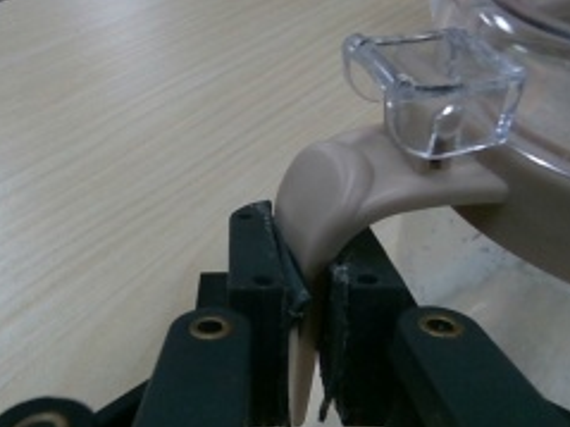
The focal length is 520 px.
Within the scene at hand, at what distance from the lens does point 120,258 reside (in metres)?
0.185

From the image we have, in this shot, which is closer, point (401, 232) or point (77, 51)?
point (401, 232)

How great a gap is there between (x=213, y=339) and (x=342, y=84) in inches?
8.72

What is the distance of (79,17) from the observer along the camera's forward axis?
0.355 meters

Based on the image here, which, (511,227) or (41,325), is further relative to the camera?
(41,325)

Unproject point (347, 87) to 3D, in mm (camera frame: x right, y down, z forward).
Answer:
(32, -65, 269)

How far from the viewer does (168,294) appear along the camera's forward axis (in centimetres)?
17.3

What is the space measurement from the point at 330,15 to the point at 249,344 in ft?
1.016

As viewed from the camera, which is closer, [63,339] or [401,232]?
[63,339]

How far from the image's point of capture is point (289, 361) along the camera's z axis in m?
0.082

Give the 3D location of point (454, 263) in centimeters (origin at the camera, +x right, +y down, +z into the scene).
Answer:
(5.8, 1.7, 18.4)

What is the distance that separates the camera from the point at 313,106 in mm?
257

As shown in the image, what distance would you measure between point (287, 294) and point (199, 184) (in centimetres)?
13.9

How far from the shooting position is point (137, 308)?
169 millimetres

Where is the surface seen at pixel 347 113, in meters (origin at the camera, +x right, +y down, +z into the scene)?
(0.029, -0.048, 0.251)

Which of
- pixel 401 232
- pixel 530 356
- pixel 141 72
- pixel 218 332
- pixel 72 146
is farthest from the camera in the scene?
pixel 141 72

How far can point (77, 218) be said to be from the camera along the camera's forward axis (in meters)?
0.201

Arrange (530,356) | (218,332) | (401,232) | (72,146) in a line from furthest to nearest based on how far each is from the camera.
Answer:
(72,146)
(401,232)
(530,356)
(218,332)

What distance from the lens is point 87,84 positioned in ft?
0.926

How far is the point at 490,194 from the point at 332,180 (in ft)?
0.086

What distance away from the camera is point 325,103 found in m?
0.258

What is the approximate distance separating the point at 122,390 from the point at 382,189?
104 mm
